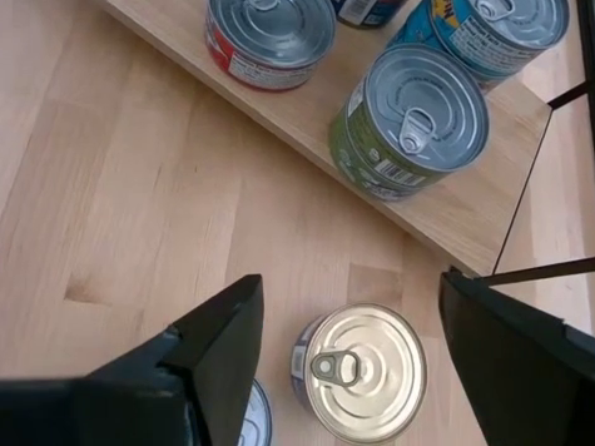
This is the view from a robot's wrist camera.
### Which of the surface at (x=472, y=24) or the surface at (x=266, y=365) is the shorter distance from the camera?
The surface at (x=472, y=24).

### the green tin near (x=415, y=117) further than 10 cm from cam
Yes.

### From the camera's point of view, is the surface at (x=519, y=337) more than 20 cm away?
No.

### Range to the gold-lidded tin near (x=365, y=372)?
About 25.3 cm.

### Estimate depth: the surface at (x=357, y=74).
About 31.2 cm.

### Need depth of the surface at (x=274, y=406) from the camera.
About 27.2 cm.

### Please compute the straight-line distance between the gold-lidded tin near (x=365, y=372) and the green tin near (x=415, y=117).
About 16.1 cm.

